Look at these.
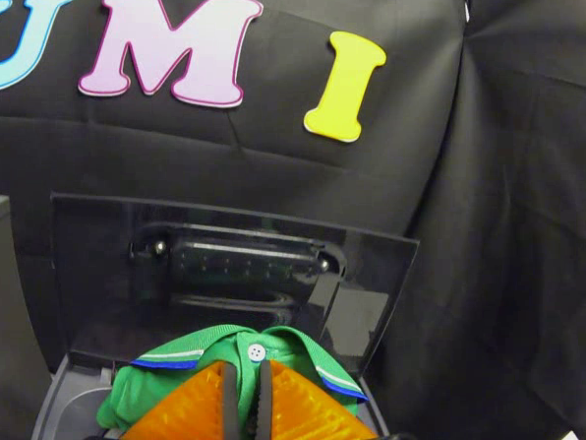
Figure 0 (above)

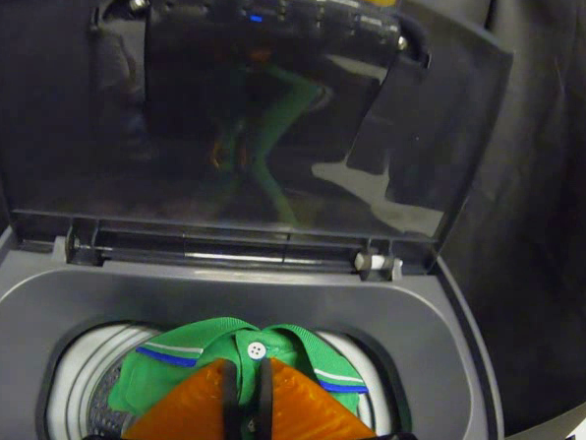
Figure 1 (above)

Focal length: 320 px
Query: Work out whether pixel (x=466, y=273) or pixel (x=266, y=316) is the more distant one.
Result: pixel (x=466, y=273)
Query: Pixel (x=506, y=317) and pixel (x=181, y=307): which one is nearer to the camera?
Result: pixel (x=181, y=307)
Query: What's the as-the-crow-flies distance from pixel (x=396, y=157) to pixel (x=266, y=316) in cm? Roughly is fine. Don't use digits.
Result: eighteen centimetres
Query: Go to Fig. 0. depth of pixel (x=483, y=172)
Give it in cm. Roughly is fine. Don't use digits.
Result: seventy-five centimetres
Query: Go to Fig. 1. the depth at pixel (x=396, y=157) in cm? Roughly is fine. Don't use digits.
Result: twenty-five centimetres
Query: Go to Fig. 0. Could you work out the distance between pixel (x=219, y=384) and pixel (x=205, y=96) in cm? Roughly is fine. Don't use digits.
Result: sixty-seven centimetres
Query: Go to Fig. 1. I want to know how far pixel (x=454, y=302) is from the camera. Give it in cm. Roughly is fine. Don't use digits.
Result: twenty-four centimetres
